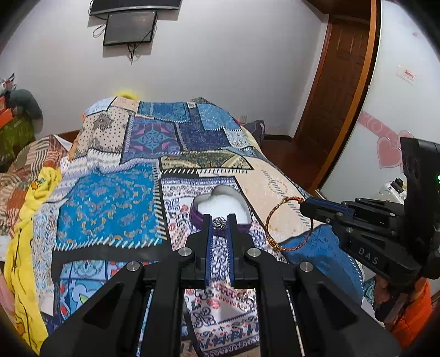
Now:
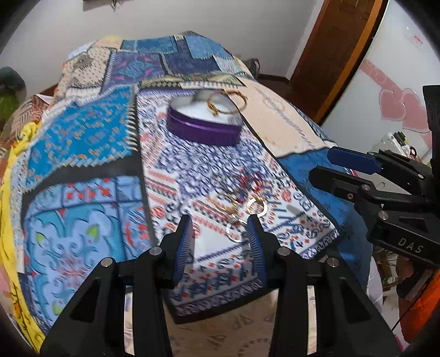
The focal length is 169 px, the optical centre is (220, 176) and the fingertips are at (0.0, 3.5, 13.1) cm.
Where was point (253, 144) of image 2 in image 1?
[259, 234]
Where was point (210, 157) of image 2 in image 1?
[226, 249]
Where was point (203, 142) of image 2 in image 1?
[220, 235]
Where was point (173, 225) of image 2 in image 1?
[200, 300]
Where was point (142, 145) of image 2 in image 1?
[171, 235]
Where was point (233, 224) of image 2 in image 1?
[243, 299]
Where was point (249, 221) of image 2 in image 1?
[254, 296]
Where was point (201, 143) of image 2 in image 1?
[218, 236]
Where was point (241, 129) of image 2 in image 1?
[250, 225]
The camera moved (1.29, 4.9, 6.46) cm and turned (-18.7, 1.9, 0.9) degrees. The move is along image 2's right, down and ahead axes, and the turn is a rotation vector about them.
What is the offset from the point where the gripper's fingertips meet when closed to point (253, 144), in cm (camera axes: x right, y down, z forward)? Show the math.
In image 1: (259, 234)
Lens distortion: too large to triangulate
Depth by eye: about 22.7 cm
Right of the camera = (x - centre x) * depth / focal length = (253 - 220) * 22.7 / 169 = 4.4 cm
Down from the camera = (y - centre y) * depth / focal length = (144 - 176) * 22.7 / 169 = -4.3 cm
From the fingertips = (right, down, depth) - fingertips = (4.4, -4.3, 22.7) - (0.0, 3.5, 13.1) = (4.4, -7.8, 9.6) cm
Between the fingers? no
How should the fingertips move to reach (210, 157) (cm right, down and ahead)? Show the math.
In image 1: (226, 249)
Lens distortion: too large to triangulate
Depth by eye: about 19.8 cm
Right of the camera = (x - centre x) * depth / focal length = (210 - 220) * 19.8 / 169 = -1.2 cm
Down from the camera = (y - centre y) * depth / focal length = (157 - 176) * 19.8 / 169 = -2.2 cm
From the fingertips = (right, down, depth) - fingertips = (-1.2, -2.2, 19.8) - (0.0, 3.5, 13.1) = (-1.2, -5.7, 6.7) cm
Between the fingers? no
